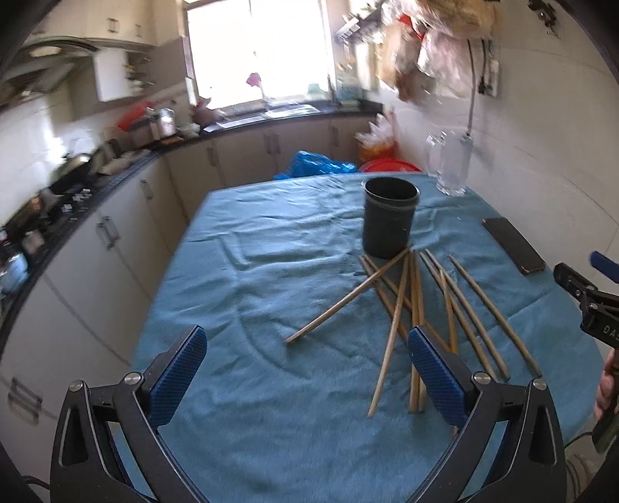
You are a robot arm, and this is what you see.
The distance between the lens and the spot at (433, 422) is 6.4 inches.
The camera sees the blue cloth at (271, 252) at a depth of 14.9 inches.
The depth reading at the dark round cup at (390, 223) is 11.9 inches.
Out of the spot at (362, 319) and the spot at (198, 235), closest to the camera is the spot at (362, 319).
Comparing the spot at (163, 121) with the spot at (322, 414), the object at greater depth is the spot at (163, 121).
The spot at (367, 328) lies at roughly 10.2 inches from the camera.
